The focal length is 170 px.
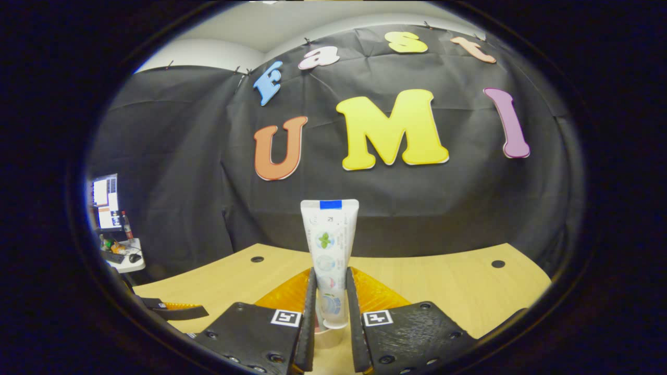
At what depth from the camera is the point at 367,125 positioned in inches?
20.98

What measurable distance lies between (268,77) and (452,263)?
1.355 meters

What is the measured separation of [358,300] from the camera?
0.268ft

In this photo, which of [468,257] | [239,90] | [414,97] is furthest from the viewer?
[239,90]

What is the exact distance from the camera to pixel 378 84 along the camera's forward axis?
1.635 feet

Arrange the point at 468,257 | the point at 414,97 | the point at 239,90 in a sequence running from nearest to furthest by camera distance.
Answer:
the point at 468,257 < the point at 414,97 < the point at 239,90

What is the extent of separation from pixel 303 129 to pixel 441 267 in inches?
30.51

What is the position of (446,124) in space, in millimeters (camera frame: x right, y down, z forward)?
(355, -247, 407)

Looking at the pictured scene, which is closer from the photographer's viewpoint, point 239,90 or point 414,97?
point 414,97

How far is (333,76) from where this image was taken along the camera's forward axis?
0.570 meters

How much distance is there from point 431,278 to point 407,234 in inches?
7.48

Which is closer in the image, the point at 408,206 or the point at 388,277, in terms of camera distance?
the point at 388,277

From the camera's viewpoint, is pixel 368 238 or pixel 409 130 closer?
pixel 409 130

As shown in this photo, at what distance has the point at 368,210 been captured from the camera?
53.4cm

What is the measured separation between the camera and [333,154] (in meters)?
0.590

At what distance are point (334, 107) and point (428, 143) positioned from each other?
0.383 metres

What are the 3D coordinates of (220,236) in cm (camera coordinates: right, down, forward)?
(-68.6, 30.0, 78.5)

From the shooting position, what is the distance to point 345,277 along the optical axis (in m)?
0.124

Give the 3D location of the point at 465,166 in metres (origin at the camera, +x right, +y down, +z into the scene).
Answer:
(0.397, -0.088, 0.390)

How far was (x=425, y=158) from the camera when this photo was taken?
453mm

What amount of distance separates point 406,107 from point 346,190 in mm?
393

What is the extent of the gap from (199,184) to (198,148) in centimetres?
23.2

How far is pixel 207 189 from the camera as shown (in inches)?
29.09
